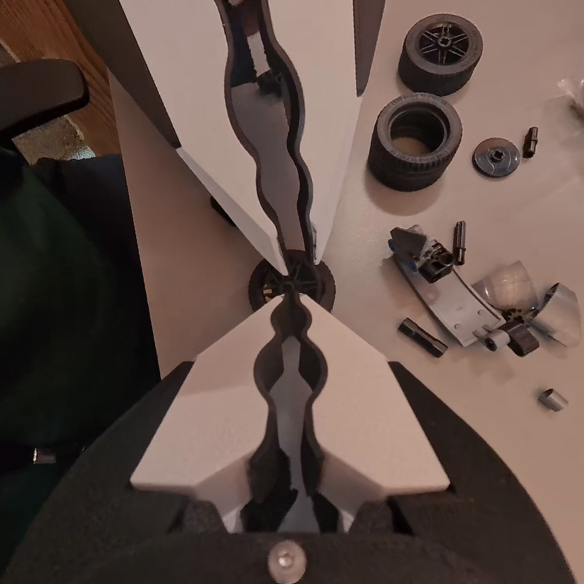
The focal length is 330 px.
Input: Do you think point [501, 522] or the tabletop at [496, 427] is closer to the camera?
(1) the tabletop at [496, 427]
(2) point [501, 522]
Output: (2)
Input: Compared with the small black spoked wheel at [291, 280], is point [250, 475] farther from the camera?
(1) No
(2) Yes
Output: (1)
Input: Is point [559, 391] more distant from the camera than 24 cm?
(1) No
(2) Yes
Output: (1)
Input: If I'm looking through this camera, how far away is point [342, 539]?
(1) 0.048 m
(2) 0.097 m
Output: (1)
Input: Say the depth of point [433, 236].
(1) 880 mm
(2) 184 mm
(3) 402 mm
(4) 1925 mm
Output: (2)
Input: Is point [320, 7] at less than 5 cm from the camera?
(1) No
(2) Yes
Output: (1)
